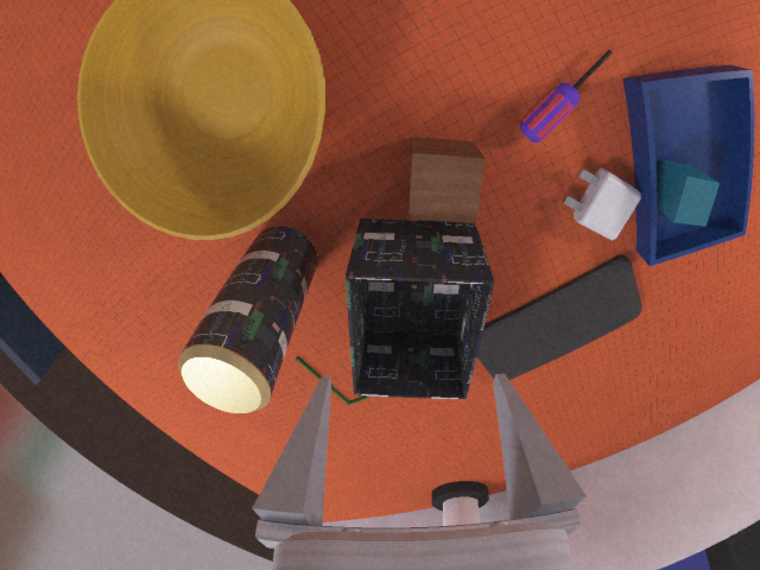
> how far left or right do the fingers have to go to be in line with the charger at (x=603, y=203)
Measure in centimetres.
right 14.1cm
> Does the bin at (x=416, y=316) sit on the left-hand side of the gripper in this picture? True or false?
false
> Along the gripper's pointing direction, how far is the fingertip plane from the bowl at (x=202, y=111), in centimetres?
approximately 16.0cm
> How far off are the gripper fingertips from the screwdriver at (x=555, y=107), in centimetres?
approximately 18.0cm
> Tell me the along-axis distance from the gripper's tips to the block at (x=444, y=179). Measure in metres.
approximately 0.113m
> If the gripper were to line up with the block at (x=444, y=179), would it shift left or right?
right
